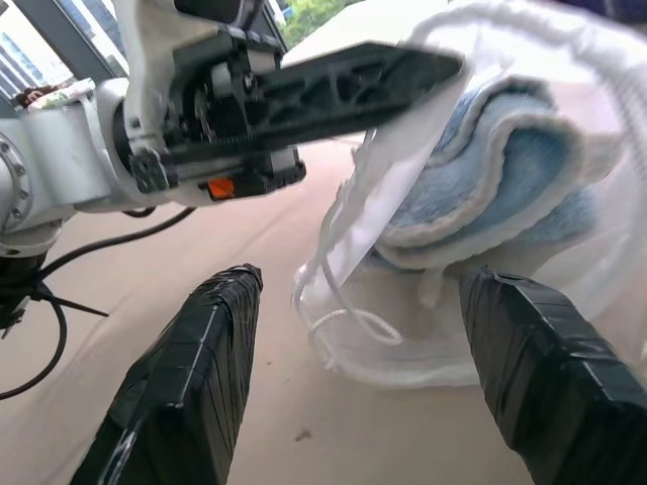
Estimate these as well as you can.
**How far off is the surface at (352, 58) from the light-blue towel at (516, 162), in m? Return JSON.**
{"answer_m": 0.068}

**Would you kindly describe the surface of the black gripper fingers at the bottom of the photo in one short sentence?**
They look wrapped in shiny, wrinkled black tape with ridges across it.

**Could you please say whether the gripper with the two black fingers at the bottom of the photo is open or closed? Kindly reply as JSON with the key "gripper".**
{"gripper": "open"}

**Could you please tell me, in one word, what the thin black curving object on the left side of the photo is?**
Cable

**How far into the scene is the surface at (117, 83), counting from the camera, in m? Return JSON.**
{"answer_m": 0.168}

